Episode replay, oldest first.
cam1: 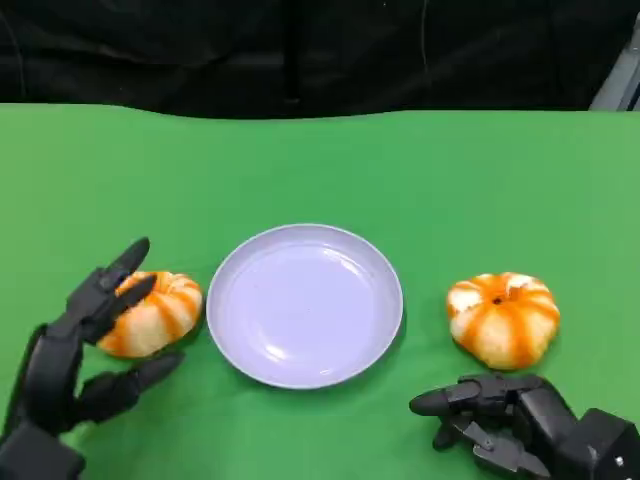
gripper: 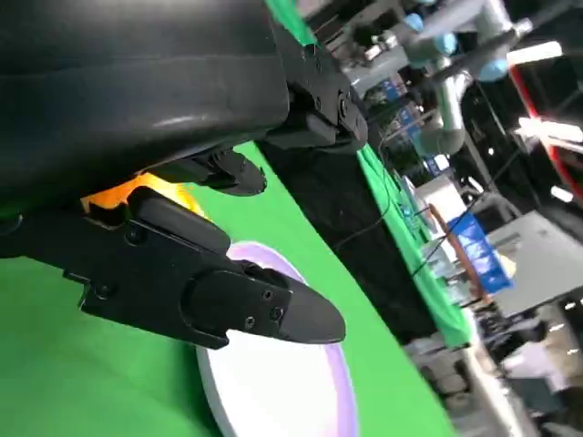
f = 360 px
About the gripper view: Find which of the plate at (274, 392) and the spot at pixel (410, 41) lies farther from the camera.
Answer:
The spot at pixel (410, 41)
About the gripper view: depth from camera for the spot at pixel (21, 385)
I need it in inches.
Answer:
5.7 inches
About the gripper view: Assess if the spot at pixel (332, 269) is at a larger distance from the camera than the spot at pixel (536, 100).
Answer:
Nope
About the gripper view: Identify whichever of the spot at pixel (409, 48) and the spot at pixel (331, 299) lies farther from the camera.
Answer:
The spot at pixel (409, 48)
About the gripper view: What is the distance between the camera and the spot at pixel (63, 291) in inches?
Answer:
7.0 inches
